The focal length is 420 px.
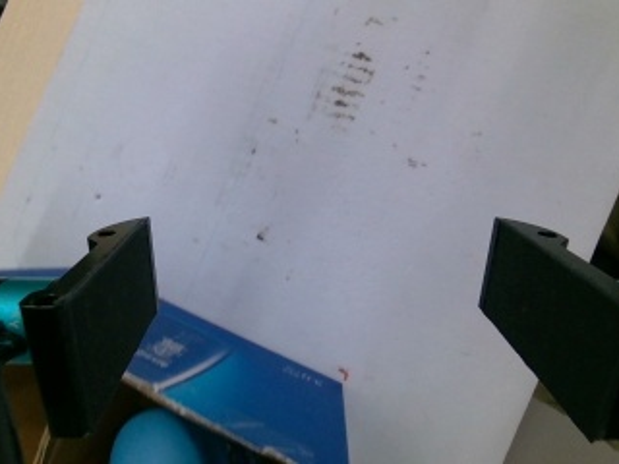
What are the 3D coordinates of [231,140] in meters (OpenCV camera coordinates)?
(-0.070, -0.082, 0.371)

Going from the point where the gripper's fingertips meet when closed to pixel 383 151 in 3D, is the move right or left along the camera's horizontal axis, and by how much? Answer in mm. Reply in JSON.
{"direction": "right", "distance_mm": 61}

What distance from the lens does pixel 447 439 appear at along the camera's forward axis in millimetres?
351

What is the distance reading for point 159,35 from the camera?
1.242ft

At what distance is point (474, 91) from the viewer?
36.6 cm

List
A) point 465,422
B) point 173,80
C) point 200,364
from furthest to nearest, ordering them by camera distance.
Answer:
point 173,80 → point 465,422 → point 200,364

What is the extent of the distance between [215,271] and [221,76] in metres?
0.176

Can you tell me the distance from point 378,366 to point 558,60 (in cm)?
29.8

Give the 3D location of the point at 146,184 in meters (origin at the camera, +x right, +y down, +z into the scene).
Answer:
(-0.149, -0.043, 0.372)

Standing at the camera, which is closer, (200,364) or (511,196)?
(200,364)

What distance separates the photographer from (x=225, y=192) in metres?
0.369

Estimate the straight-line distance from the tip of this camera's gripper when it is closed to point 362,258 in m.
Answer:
0.252

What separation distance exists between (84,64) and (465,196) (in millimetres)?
365

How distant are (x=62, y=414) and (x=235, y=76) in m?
0.351

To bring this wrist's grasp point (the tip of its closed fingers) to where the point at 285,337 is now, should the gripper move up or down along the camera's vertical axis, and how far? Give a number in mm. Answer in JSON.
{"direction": "down", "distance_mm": 83}

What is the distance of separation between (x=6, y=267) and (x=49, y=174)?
96mm

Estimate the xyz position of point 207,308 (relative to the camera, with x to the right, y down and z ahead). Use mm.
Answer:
(-90, 67, 364)

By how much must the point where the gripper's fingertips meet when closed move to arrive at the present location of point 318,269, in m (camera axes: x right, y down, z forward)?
(0.005, 0.025, 0.249)

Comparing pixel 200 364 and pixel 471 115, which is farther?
pixel 471 115

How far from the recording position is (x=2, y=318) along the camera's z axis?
0.069 m

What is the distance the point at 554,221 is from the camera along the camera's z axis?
1.175 ft

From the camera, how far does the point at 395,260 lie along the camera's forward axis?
361mm

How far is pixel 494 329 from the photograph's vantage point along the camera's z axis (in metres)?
0.355

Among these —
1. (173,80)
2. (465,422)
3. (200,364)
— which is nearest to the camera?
(200,364)

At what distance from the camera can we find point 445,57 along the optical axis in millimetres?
368

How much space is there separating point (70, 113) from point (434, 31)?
1.107 feet

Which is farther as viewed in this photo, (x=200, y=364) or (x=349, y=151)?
(x=349, y=151)
